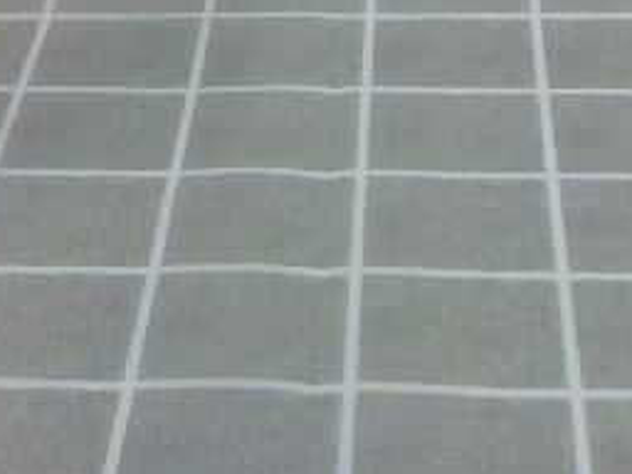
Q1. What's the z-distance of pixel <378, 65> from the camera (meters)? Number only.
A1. 0.426

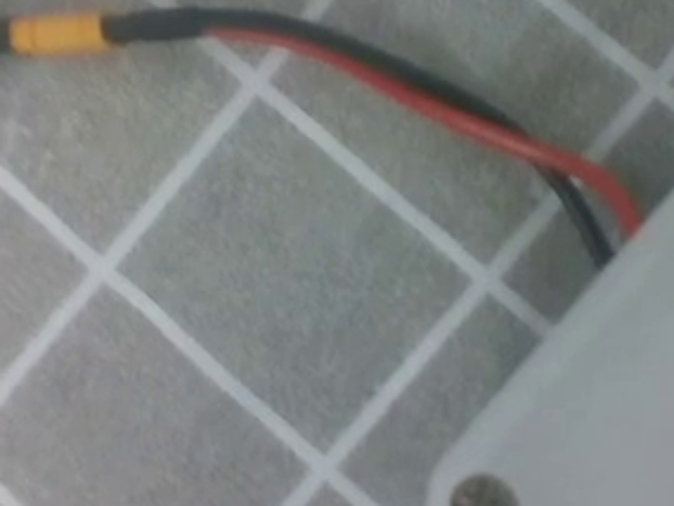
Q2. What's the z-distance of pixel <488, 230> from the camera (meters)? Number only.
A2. 0.227

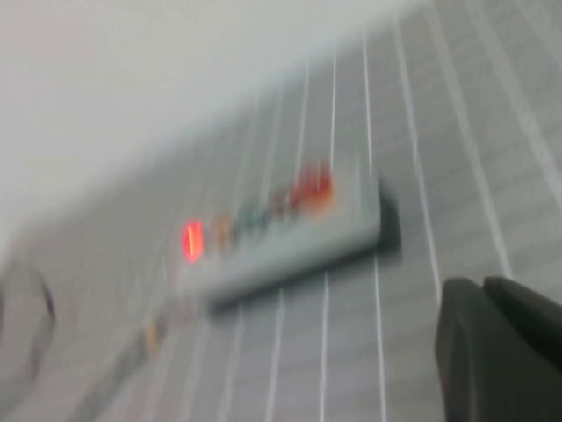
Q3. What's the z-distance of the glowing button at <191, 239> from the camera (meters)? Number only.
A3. 0.487

